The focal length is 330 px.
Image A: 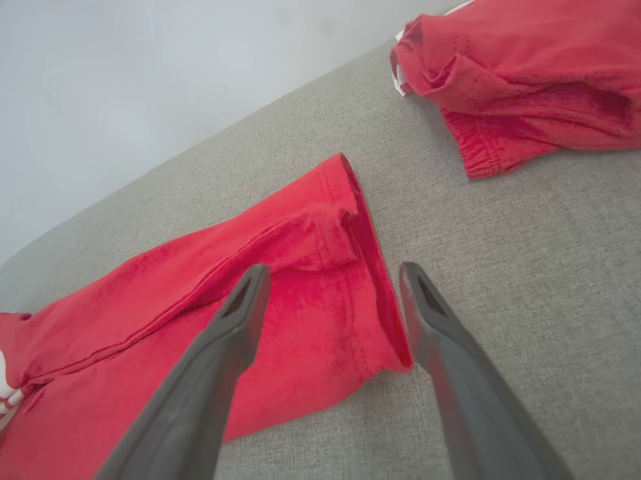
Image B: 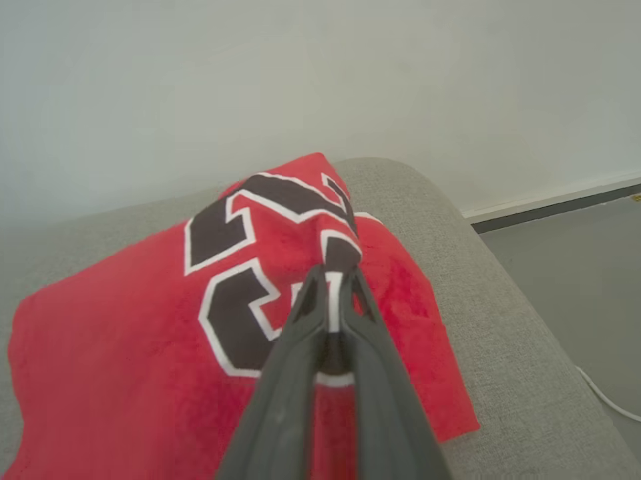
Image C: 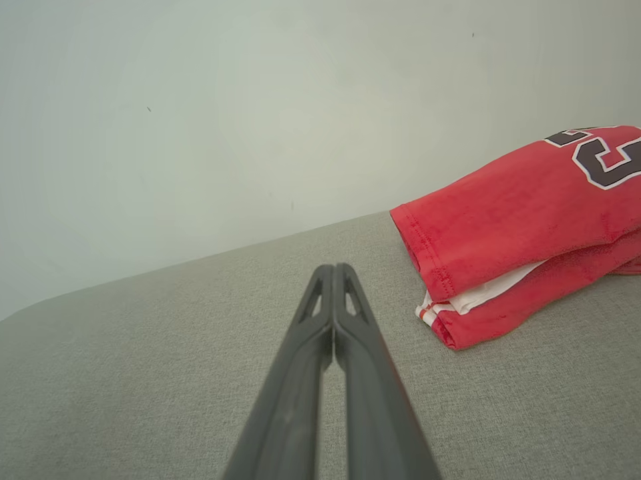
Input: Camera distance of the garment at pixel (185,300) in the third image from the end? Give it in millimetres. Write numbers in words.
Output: two hundred six millimetres
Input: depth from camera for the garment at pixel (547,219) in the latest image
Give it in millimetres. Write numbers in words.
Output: two hundred thirty-two millimetres
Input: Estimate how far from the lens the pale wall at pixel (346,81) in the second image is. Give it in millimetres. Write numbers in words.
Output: four hundred thirty-two millimetres
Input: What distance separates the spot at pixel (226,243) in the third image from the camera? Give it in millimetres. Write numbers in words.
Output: seven hundred twenty-two millimetres
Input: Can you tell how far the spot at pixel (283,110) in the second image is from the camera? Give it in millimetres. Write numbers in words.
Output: four hundred forty-three millimetres
